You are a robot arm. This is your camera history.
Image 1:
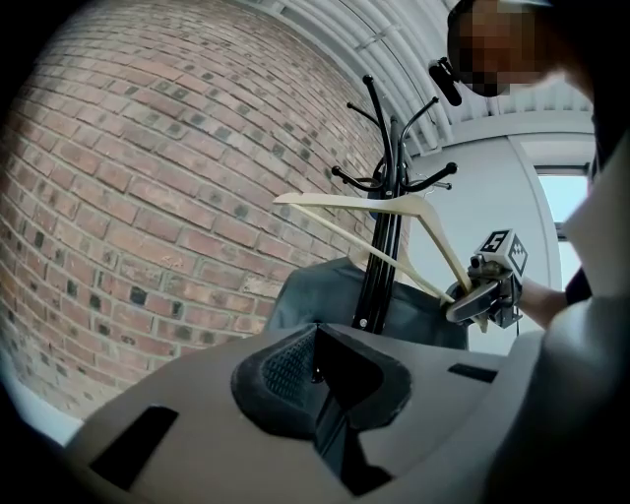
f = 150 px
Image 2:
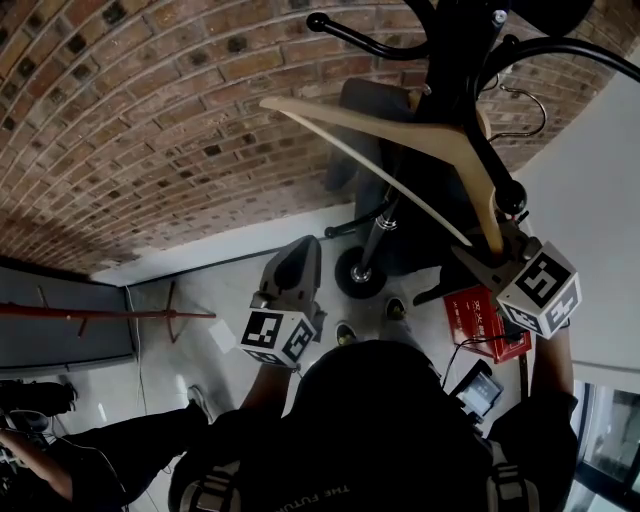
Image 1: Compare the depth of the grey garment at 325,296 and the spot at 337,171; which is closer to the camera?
spot at 337,171
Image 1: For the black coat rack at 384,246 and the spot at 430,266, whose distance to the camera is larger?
spot at 430,266
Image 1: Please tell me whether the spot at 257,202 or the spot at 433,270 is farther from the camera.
spot at 433,270
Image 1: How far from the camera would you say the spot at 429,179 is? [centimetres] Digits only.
21.6
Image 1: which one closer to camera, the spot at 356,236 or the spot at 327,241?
spot at 327,241
